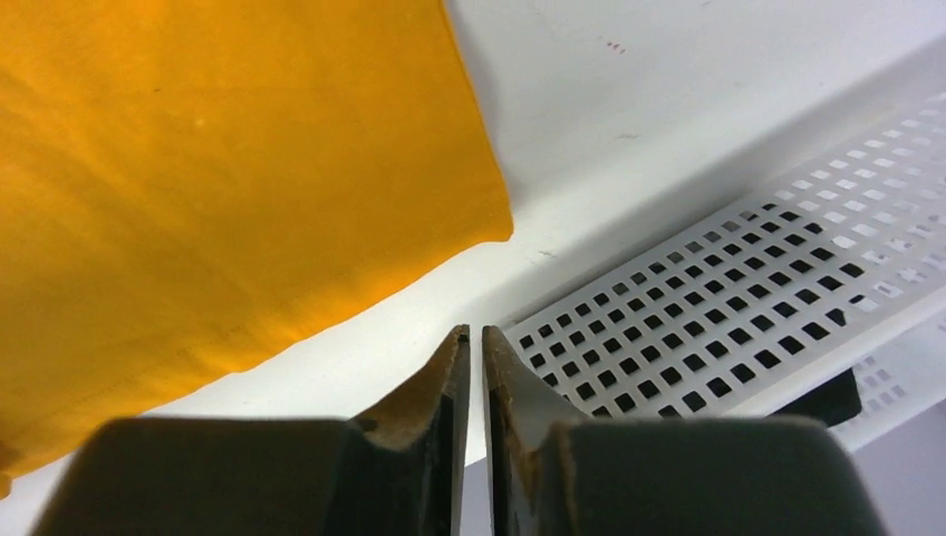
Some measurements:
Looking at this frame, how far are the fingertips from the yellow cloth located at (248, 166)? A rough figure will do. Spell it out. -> nine centimetres
